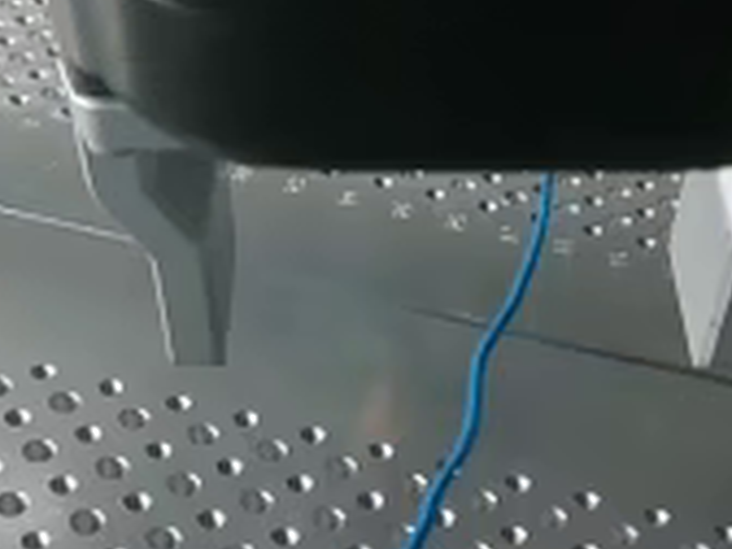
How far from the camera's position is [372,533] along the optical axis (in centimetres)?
35.2

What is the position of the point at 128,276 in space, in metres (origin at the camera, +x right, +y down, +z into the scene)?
(-0.076, 0.001, 0.422)

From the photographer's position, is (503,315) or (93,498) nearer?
(93,498)

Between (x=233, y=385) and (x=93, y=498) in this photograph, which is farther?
(x=233, y=385)

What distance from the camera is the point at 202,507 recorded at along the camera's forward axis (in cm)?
35.0

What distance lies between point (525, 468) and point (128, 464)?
0.370 ft

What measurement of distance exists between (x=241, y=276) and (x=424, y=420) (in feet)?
0.271

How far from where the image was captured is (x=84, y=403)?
37.3cm

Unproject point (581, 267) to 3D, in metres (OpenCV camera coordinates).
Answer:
(0.076, -0.002, 0.467)

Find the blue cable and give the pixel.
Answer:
(437, 490)

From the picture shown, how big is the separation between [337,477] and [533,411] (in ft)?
0.225

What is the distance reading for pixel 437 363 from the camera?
0.414 m

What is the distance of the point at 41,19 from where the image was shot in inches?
21.54

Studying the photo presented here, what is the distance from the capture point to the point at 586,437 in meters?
0.397

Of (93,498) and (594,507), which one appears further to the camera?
(594,507)

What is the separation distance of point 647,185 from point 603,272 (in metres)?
0.067

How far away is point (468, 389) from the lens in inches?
15.80

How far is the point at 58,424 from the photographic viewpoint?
0.365m
